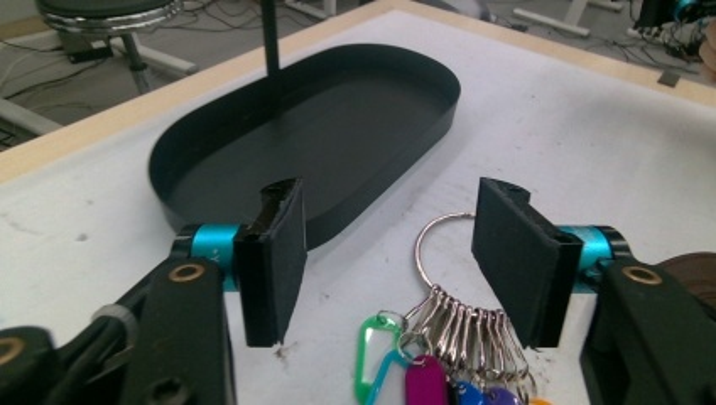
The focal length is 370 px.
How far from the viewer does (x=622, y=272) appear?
0.223 ft

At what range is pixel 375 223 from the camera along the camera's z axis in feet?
0.838

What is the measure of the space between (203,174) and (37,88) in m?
1.728

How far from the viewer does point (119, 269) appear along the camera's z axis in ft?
0.718

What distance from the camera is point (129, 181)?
27.2 cm

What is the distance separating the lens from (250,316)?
7.8 cm

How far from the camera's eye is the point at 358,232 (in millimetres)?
249

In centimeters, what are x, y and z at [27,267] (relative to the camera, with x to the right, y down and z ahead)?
(-19.6, 4.0, 21.6)

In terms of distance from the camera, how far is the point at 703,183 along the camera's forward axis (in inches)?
12.20

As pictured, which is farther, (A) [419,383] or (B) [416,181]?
(B) [416,181]

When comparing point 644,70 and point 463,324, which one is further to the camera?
point 644,70

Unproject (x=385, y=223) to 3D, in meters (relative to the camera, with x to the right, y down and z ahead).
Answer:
(0.021, 0.016, 0.256)

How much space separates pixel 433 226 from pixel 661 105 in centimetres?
34.2

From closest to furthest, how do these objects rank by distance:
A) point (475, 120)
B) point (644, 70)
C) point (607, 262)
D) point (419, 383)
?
1. point (607, 262)
2. point (419, 383)
3. point (475, 120)
4. point (644, 70)

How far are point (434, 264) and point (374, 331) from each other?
0.201 feet

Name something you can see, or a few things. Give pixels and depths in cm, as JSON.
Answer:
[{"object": "matte black oval metal tray", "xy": [338, 118], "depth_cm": 34.4}]

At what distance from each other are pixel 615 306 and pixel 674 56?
2.843 meters

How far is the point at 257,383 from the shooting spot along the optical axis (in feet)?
0.585
